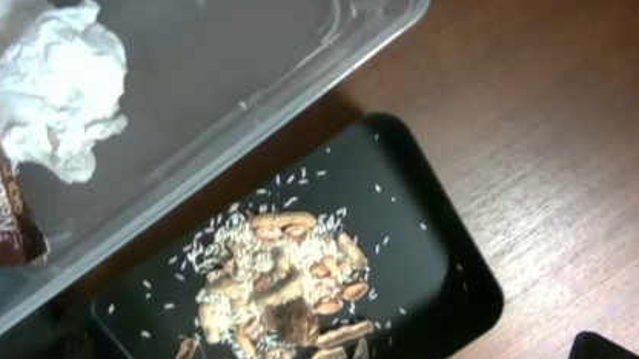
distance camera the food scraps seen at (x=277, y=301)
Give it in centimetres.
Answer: 38
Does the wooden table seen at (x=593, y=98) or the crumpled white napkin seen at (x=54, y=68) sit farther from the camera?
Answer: wooden table
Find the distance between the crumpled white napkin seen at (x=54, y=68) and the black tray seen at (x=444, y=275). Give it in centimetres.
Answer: 31
